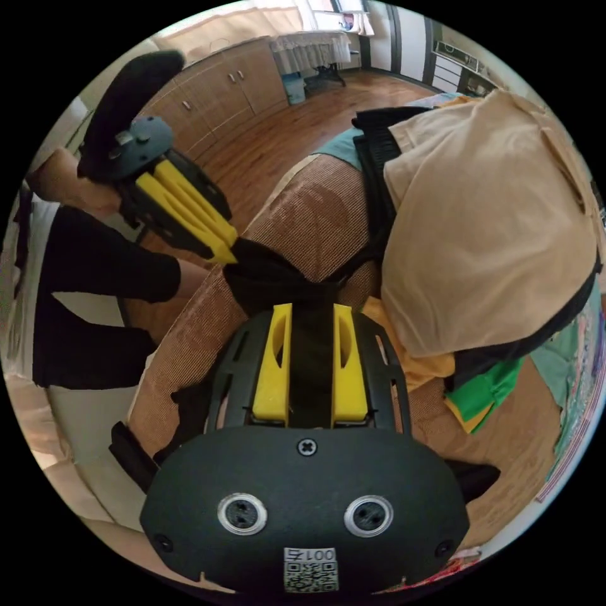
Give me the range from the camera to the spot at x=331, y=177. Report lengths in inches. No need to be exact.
14 in
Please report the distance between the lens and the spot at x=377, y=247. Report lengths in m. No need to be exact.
0.32 m
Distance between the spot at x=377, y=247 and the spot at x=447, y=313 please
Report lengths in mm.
183 mm
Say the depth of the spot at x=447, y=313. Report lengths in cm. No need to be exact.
19 cm
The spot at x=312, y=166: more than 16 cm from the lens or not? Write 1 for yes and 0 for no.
1
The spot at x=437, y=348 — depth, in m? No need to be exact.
0.21 m
